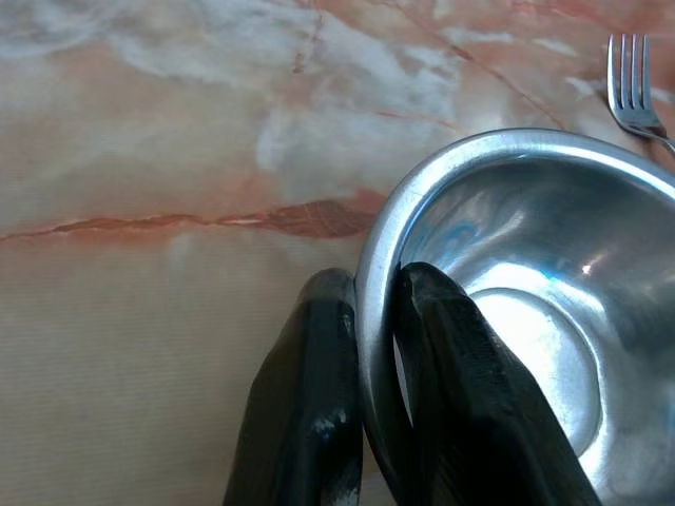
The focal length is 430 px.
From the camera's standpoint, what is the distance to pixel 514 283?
0.14 meters

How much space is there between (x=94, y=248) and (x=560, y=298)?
0.15 meters

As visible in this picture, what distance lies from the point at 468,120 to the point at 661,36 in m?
0.15

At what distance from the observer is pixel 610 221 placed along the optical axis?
0.13 m

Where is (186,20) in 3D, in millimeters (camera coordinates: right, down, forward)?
(-70, -107, 193)

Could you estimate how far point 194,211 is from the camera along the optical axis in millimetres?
146

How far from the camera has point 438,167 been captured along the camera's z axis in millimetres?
103

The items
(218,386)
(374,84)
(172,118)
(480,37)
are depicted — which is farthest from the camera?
(480,37)

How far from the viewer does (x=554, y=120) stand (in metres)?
0.20

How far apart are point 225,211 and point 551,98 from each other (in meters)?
0.17

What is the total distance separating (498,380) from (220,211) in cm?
11.3

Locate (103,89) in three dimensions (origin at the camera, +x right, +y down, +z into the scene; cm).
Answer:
(-9.3, -6.6, 16.8)

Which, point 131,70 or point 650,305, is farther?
point 131,70

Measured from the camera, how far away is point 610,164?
4.48 inches

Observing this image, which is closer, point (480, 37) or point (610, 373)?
point (610, 373)

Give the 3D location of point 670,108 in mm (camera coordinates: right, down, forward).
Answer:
(167, -74, 212)

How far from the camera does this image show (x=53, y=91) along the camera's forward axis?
0.538ft

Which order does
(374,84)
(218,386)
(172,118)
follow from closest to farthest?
(218,386) < (172,118) < (374,84)

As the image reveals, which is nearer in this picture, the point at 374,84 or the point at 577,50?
the point at 374,84

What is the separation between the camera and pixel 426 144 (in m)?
0.18

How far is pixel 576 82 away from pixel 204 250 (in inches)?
7.85

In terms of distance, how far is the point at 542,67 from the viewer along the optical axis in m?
0.21

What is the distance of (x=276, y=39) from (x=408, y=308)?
16.4 cm
